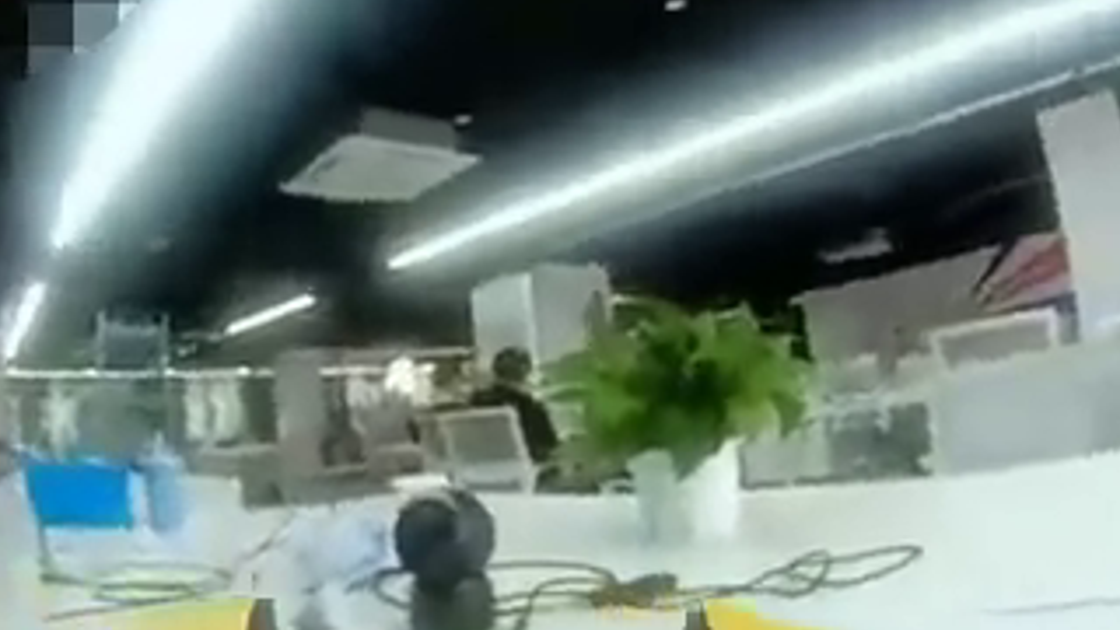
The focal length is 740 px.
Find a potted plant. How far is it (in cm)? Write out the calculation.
Location: (680, 404)
Opposite edges: (623, 467), (767, 329)
Span in the image = sqrt((767 - 623)**2 + (467 - 329)**2) = 199 px
Real span ~ 25.9 cm
Depth = focal length * real span / span in the image = 740 * 25.9 / 199 = 96.3 cm
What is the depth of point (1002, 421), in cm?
118.0
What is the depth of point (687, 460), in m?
0.909
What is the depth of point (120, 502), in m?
1.245
